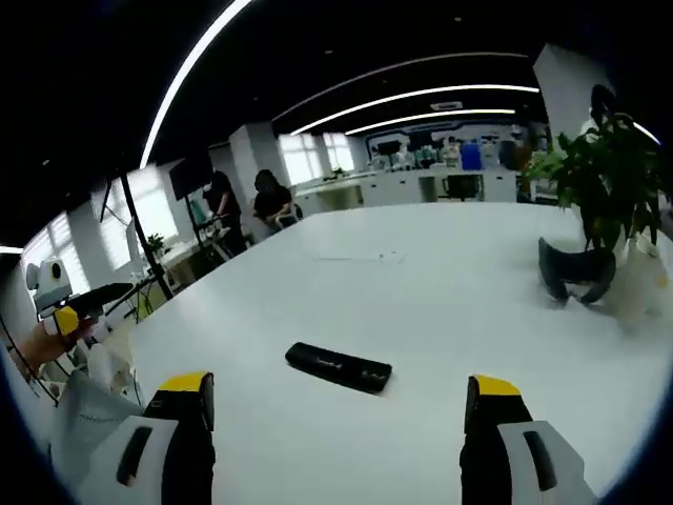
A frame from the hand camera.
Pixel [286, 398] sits twenty-four centimetres from the camera.
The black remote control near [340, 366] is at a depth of twenty-five centimetres.
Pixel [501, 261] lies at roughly thirty-eight centimetres from the camera.
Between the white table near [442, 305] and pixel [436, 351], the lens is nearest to pixel [436, 351].
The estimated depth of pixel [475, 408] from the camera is seven centimetres.
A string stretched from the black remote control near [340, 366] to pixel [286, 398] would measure eight centimetres.
